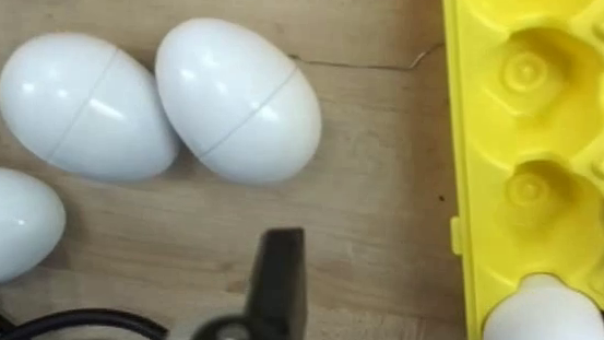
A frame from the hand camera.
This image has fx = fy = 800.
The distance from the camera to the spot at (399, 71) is 284 mm.
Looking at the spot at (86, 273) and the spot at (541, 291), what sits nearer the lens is the spot at (541, 291).
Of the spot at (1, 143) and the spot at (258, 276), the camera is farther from the spot at (1, 143).
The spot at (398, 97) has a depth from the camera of 288 mm.
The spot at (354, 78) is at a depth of 287 mm.
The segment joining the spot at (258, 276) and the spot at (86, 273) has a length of 225 mm.
